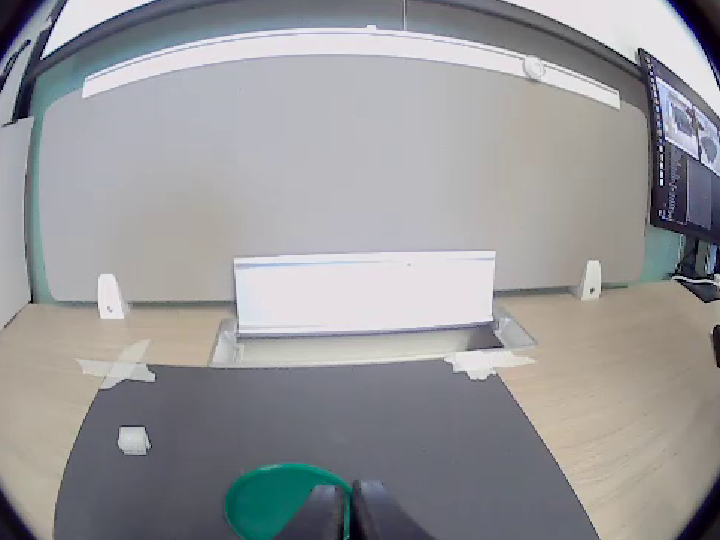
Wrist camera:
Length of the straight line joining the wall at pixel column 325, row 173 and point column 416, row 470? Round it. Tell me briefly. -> I get 0.33 metres.
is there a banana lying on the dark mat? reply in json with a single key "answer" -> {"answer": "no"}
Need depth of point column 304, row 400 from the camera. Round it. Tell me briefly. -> 0.35 metres, roughly.
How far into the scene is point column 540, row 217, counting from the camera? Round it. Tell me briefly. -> Its depth is about 0.51 metres.
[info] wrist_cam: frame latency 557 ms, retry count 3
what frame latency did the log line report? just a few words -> 557 ms
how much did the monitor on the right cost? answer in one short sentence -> i can't tell its price from a photo.
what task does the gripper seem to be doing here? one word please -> grasping
